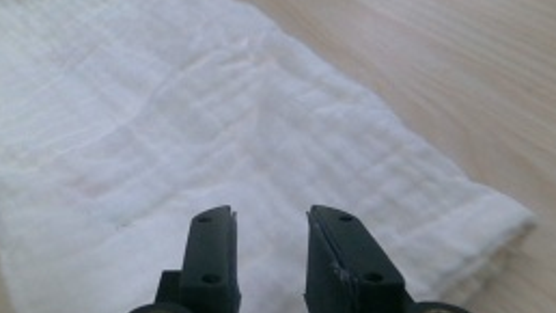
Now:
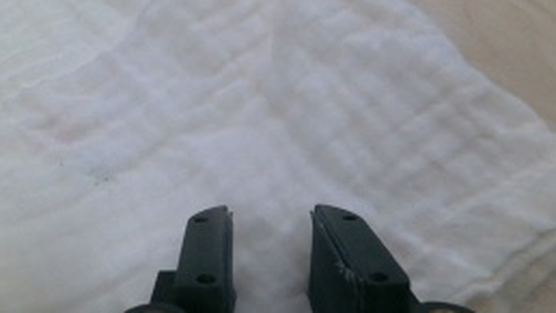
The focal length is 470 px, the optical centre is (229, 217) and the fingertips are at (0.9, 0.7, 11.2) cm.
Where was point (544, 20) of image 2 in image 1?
[437, 114]
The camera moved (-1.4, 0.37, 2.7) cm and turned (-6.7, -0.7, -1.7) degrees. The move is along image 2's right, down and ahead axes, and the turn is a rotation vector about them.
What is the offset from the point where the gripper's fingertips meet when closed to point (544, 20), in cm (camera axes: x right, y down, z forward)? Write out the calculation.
In image 1: (437, 114)
Lens distortion: small
With the camera's turn undone = (437, 114) rotated by (6.7, 0.7, 1.7) degrees = (455, 61)
Shift in x = 455 - 544 = -89 px
Pixels from centre = 455 - 229 = 226 px
Depth = (focal length * move right - pixels from centre * move ahead) / shift = (470 * (-1.4) - 226 * 2.7) / (-89) = (-658 - 610.2) / (-89) = -1268.2 / (-89) = 14.2 cm
Right of the camera ~ 9.6 cm
Down from the camera ~ -6.1 cm
From the fingertips = (right, down, depth) - fingertips = (9.6, -6.1, 14.2) - (0.9, 0.7, 11.2) = (8.7, -6.8, 3.0) cm
Would the fingertips close on that exact spot? no
